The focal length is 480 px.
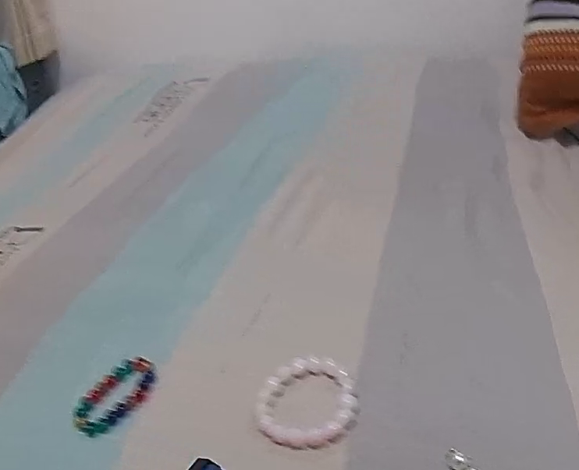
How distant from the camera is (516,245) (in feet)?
1.46

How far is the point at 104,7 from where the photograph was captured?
117.7 centimetres

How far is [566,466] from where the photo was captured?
224mm

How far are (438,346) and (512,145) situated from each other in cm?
47.8

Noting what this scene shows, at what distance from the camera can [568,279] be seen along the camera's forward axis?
1.260 feet

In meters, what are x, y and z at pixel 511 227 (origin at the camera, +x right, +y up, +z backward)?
(0.234, 0.014, -0.475)

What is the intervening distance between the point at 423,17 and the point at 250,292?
88.4 centimetres

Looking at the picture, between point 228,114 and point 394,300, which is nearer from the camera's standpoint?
point 394,300

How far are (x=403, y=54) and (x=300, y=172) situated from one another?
0.58 metres

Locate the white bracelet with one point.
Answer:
[307,401]

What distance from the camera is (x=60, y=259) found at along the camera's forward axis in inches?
21.02

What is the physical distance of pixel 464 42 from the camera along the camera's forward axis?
3.355ft

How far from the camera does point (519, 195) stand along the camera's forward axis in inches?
21.33

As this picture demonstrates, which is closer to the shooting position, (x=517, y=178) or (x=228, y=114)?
(x=517, y=178)

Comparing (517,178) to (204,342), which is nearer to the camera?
(204,342)

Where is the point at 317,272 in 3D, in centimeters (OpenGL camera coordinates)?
(2.6, -3.4, -43.5)

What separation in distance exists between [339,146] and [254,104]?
0.28 meters

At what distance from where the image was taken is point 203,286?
1.446 feet
